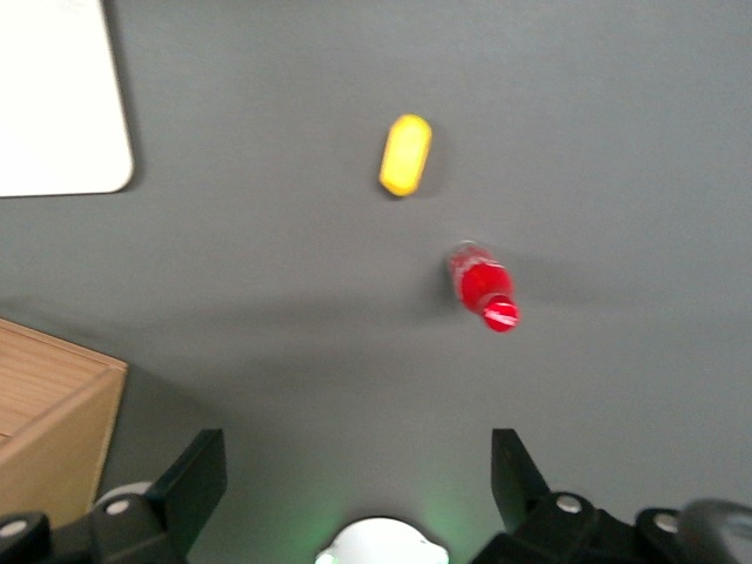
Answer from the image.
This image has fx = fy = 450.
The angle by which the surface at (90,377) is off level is 89 degrees.
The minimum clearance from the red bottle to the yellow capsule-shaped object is 3.2 inches.
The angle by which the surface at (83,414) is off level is 89 degrees.
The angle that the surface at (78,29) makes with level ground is 1 degree.
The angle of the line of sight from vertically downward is 17 degrees.
